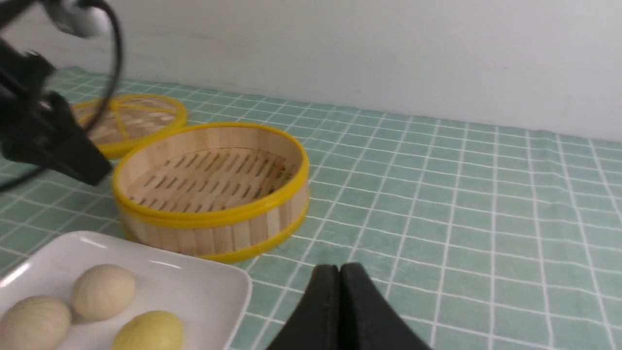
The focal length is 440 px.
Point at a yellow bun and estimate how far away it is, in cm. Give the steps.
Location: (152, 332)
Opposite edges: (120, 330), (183, 330)
Size in pixels = 183 - 120 = 63 px
Real size ≈ 4.7 cm
Distance = focal length × real size / size in pixels = 440 × 4.7 / 63 = 32.8 cm
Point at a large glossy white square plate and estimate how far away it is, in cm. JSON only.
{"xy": [193, 287], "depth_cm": 42.7}
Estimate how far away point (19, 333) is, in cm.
33.5
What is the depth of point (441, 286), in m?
0.449
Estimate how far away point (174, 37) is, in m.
0.896
